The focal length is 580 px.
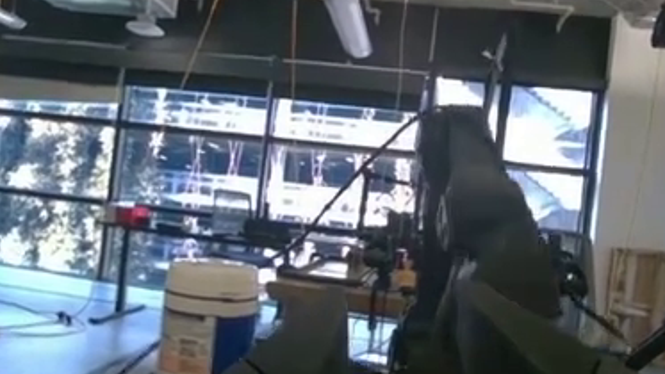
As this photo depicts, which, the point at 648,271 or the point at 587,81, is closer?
the point at 648,271

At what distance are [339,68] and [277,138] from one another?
77.6cm

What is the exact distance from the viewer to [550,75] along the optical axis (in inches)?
182.60

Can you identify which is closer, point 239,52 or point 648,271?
point 648,271

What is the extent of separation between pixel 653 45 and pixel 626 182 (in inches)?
41.02

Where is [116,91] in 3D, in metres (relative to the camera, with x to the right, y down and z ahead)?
(-1.850, -0.818, 5.056)

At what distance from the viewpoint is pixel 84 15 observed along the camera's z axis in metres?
5.135

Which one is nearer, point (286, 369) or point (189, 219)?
point (286, 369)

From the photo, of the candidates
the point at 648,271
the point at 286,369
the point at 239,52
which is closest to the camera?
the point at 286,369

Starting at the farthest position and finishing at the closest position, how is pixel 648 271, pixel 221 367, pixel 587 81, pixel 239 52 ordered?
pixel 239 52 > pixel 587 81 > pixel 648 271 > pixel 221 367

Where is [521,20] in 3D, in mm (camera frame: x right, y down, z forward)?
(1554, -1368, 4699)

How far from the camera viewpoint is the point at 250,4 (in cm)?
496.8

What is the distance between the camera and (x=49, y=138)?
5.089 meters

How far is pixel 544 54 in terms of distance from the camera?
15.272 ft

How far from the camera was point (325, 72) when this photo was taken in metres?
4.840

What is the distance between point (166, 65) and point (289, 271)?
130.50 inches

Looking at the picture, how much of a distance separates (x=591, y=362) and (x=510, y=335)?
0.012 meters

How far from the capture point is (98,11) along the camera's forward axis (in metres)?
5.035

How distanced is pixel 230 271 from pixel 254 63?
4460 mm

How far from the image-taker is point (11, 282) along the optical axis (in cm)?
483.4

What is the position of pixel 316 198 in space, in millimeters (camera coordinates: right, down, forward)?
(-127, 97, 4774)

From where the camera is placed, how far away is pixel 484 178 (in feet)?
1.683

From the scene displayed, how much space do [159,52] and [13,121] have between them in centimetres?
142.8
